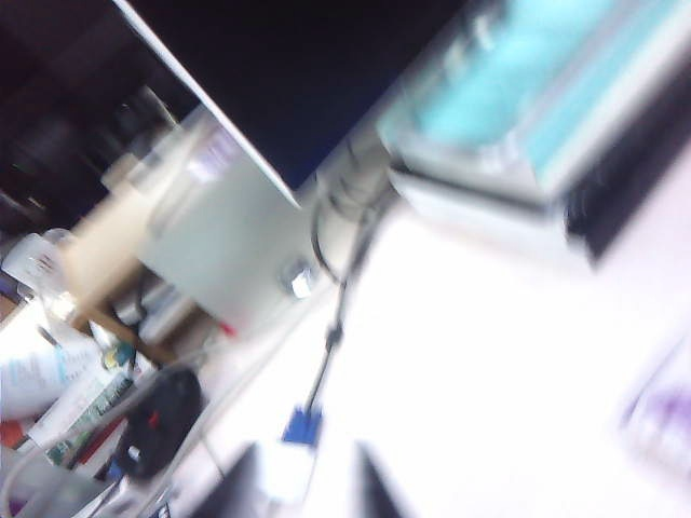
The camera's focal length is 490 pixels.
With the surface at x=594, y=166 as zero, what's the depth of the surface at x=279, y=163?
roughly -6.5 cm
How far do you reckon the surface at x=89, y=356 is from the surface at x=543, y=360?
roughly 48.3 cm
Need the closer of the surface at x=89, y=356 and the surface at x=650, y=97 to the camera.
the surface at x=650, y=97
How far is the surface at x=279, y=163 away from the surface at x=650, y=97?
roughly 30.1 cm
